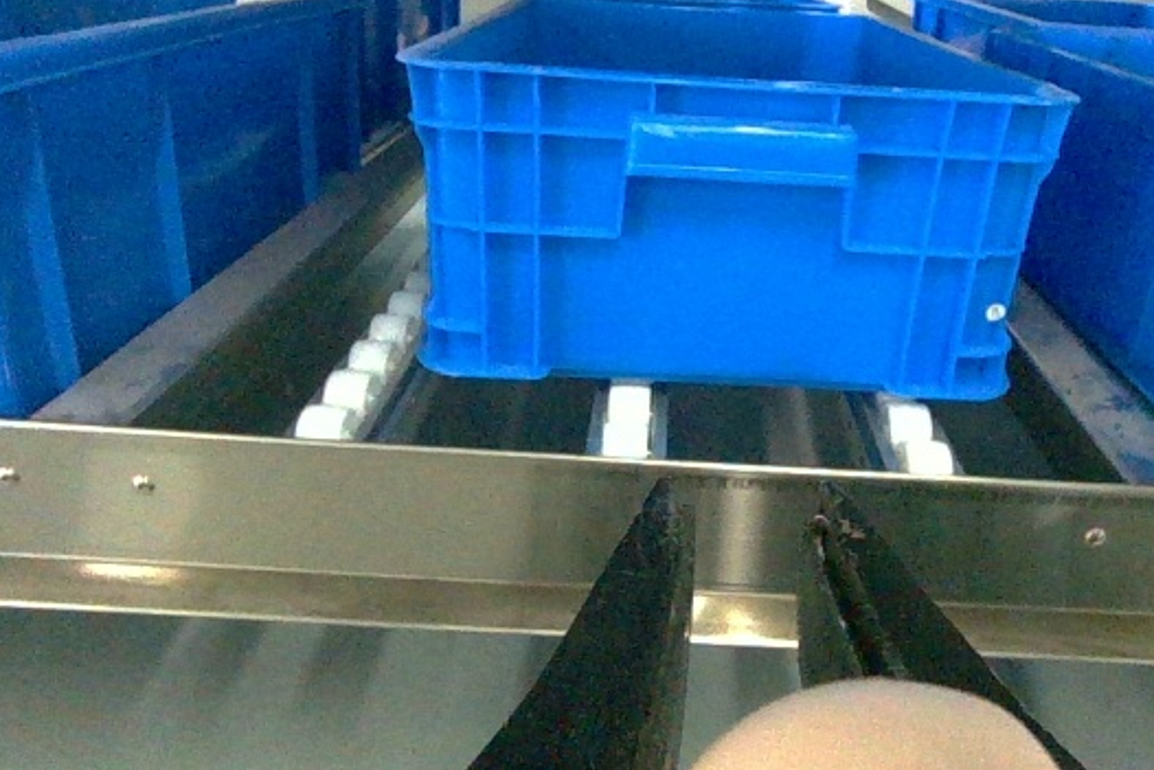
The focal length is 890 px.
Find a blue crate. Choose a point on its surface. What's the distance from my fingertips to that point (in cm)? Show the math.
Where the fingertips would meet: at (755, 479), depth ≈ 10.0 cm
Blue crate: at (779, 198), depth ≈ 42.2 cm
Ahead = object depth - fingertip depth = 42.2 - 10.0 = 32.2 cm
Right of the fingertips ≈ 3.9 cm
Down from the fingertips ≈ -6.1 cm
Distance = √(ahead² + right² + down²) = √(32.2² + 3.9² + (-6.1)²) = 33.0 cm
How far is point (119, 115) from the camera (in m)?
0.43
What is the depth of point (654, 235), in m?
0.43
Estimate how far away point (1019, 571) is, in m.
0.39
